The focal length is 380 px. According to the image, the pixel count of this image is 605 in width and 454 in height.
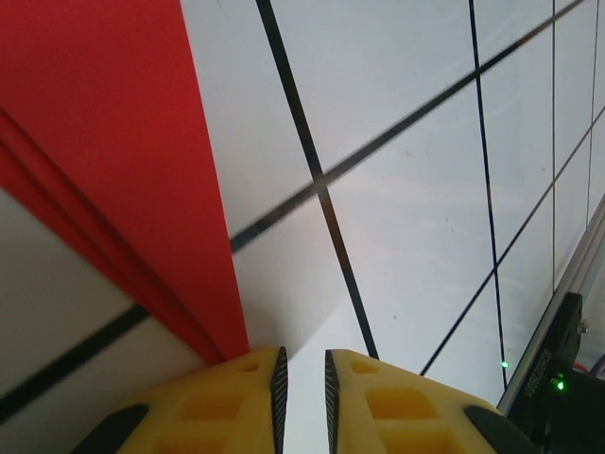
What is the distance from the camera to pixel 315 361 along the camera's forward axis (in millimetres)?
108

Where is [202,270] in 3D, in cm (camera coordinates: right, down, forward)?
(-2.0, 0.9, 7.8)

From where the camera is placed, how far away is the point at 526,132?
0.201m

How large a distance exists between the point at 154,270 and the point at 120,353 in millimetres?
17

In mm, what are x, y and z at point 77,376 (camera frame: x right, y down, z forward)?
(-39, 26, 65)

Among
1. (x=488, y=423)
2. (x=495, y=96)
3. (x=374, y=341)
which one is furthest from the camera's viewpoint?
(x=495, y=96)

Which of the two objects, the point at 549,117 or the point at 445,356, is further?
the point at 549,117

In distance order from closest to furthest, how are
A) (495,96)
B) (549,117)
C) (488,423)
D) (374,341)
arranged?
1. (488,423)
2. (374,341)
3. (495,96)
4. (549,117)

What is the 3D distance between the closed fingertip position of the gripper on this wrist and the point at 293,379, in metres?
0.013

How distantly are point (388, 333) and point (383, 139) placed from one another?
2.66 inches

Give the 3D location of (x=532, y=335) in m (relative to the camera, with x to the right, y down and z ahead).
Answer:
(0.169, 0.077, 0.270)

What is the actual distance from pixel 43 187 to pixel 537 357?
0.331 meters

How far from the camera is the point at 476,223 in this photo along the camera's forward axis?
0.173 m

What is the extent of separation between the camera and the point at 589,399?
257mm

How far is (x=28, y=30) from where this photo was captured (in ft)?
0.174

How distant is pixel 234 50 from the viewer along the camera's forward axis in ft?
0.253

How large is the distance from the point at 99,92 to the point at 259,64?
0.035m

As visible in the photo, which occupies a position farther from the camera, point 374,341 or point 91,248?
point 374,341

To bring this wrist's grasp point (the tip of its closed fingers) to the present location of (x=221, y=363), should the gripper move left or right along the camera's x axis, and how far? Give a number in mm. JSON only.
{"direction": "left", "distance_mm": 19}

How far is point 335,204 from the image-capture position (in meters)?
0.105

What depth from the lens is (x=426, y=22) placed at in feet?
0.403

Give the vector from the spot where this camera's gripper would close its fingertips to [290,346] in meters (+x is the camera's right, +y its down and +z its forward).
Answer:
(-0.004, -0.003, 0.007)

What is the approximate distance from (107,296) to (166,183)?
2.3 cm

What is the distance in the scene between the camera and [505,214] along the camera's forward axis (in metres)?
0.196

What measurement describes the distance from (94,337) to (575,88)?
0.314 meters

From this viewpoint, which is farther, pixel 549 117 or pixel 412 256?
pixel 549 117

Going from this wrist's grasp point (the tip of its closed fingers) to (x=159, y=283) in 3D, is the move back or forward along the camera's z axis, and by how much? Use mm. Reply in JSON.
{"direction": "back", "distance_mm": 22}
